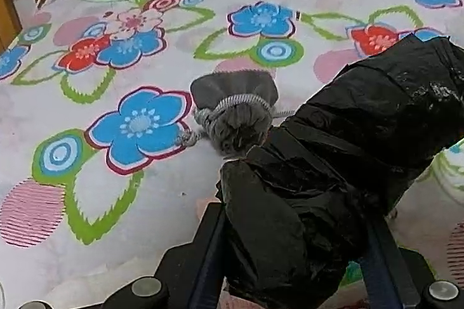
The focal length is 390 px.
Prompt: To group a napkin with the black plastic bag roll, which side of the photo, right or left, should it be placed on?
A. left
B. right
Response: B

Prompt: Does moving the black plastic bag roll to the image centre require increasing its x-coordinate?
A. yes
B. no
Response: B

